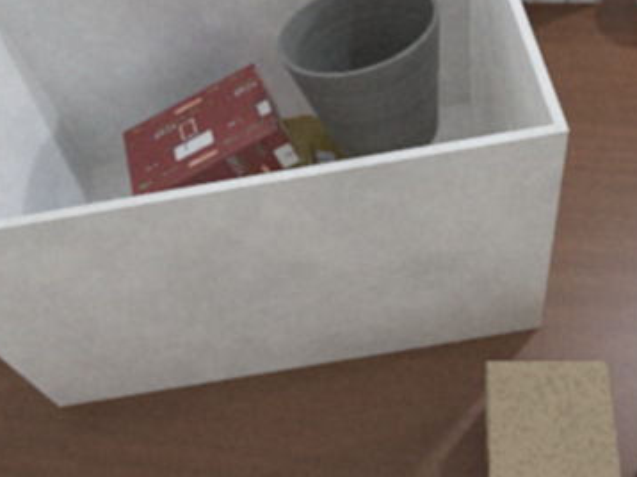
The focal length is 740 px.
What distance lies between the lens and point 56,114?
53.3cm

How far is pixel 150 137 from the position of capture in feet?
1.480

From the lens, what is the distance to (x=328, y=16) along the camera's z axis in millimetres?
439

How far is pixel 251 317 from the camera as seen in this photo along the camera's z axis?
1.318 feet

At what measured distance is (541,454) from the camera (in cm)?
33.4

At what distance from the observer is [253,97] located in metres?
0.435

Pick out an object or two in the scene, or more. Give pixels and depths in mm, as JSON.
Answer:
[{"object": "box", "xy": [552, 470], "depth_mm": 329}]

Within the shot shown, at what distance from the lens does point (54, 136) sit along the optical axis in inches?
20.62

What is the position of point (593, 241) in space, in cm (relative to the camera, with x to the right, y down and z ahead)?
(17.9, 0.2, 46.6)

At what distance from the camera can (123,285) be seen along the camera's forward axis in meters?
0.368
